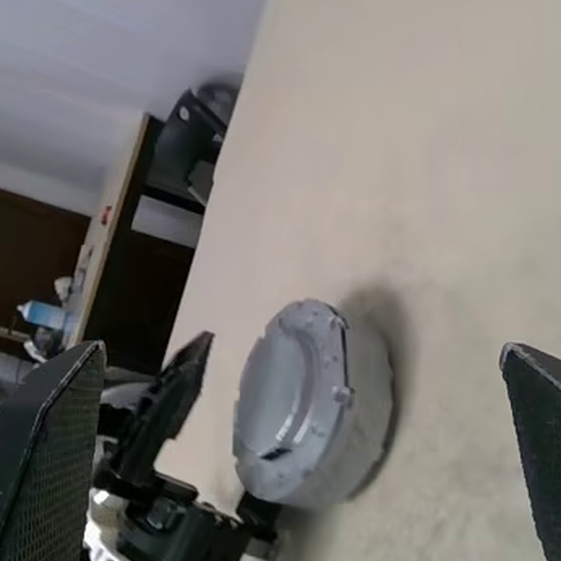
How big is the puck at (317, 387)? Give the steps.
Physical span ≈ 7.8 cm
Opposite edges: (294, 506), (334, 307)
Span in pixels = √((334 - 294)² + (506 - 307)²) = 203 px
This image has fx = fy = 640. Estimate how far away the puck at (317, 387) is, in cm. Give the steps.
Distance from the camera = focal length · physical span / span in pixels = 640 · 7.8 / 203 = 24.6 cm
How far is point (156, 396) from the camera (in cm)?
25.4
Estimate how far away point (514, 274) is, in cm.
19.5
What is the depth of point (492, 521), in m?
0.17
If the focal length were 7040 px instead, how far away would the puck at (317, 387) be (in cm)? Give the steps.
Distance from the camera = focal length · physical span / span in pixels = 7040 · 7.8 / 203 = 270.5 cm
